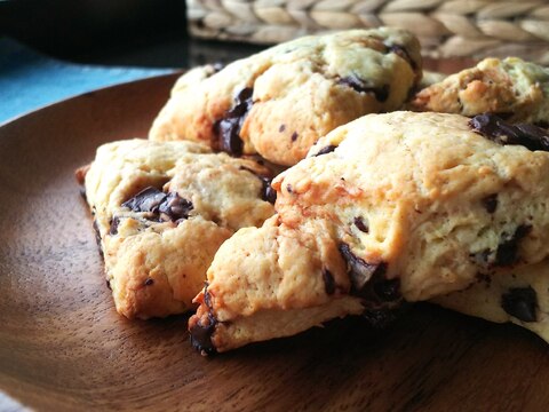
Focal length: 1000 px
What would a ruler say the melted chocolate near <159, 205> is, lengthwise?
0.019 meters
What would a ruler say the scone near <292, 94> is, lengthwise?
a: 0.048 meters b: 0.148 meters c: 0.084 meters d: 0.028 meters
c: 0.084 meters
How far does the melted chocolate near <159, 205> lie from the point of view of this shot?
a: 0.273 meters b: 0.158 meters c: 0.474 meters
a: 0.273 meters
